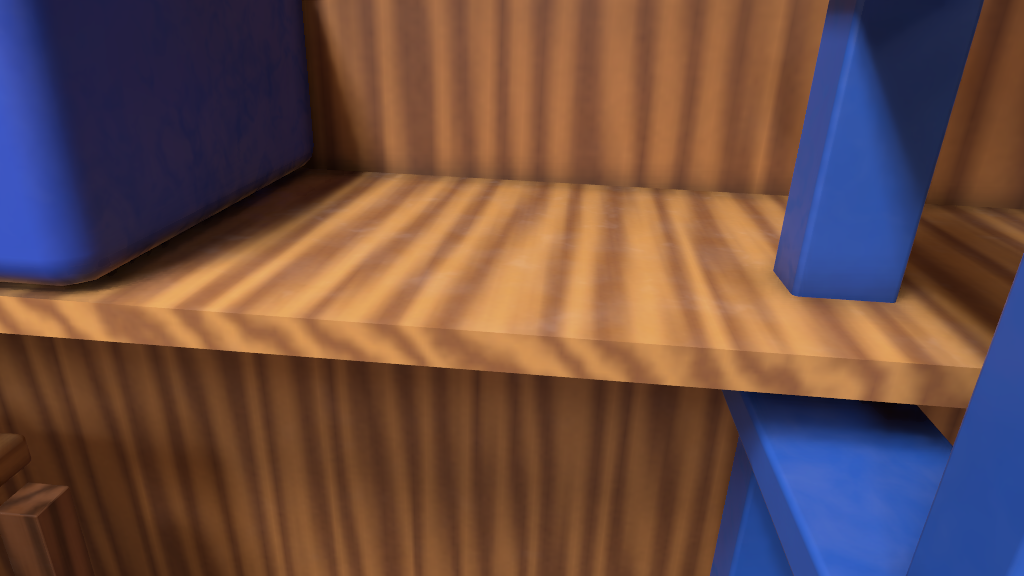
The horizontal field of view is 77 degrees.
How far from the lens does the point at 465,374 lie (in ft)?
3.110

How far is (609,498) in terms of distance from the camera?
1011 millimetres

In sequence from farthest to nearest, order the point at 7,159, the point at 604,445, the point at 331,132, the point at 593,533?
the point at 593,533
the point at 604,445
the point at 331,132
the point at 7,159

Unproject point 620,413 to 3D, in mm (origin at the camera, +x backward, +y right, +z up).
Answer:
(-949, 159, -184)

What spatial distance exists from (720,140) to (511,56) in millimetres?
272

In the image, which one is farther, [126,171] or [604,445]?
[604,445]

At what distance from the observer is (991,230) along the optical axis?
0.698m

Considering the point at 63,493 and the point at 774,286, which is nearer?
the point at 774,286

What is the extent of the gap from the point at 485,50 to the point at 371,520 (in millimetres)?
759

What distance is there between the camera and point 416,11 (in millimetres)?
762

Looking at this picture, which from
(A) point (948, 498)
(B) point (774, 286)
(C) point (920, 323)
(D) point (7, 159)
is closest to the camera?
(A) point (948, 498)

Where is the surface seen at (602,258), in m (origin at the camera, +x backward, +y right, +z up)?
(-0.573, 0.080, 0.026)

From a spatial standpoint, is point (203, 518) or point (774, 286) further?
point (203, 518)

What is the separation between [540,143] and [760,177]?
10.82 inches

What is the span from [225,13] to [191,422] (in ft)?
2.220

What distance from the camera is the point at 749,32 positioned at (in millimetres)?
739

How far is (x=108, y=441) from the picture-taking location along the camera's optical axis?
1059 millimetres

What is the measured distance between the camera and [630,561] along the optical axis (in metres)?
1.056

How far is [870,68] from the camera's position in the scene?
1.448ft

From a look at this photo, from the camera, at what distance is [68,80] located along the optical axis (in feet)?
1.385

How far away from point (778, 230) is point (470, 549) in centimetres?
72.7

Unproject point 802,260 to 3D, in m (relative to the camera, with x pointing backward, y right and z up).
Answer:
(-0.499, 0.224, 0.021)

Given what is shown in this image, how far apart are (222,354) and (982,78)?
41.43 inches
